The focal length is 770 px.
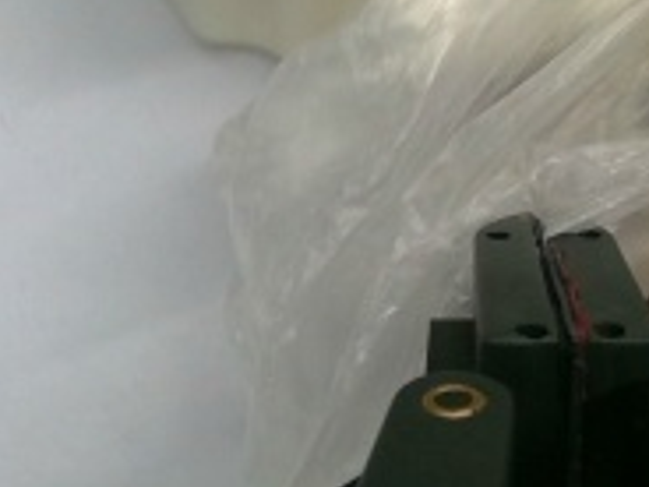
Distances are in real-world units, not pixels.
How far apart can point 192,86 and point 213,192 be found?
2.8 cm

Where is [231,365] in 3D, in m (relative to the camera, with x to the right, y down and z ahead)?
(-0.016, 0.022, 0.146)

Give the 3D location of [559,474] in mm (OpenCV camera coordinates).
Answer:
(22, 22, 71)

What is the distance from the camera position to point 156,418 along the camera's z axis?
5.54 inches

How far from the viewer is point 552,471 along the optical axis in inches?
2.78

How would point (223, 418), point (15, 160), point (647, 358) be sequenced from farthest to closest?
point (15, 160)
point (223, 418)
point (647, 358)

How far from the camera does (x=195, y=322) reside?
0.491 ft

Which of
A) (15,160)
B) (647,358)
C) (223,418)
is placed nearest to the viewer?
(647,358)

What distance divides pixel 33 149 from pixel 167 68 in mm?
33

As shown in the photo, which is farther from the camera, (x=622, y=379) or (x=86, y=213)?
(x=86, y=213)

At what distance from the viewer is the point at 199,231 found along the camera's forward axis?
0.159 metres

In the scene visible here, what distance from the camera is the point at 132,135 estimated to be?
0.170 m

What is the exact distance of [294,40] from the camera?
170 millimetres

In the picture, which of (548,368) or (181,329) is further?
(181,329)

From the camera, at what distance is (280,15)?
6.44 inches

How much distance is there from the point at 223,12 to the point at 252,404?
8.3 cm

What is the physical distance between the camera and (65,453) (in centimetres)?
13.8

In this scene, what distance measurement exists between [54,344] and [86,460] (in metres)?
0.022

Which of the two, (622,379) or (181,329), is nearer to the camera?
(622,379)

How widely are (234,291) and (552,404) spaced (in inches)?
3.55

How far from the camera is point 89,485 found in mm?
135

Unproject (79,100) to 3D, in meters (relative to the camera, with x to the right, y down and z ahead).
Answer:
(-0.051, -0.030, 0.174)

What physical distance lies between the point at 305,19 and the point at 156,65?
0.038m
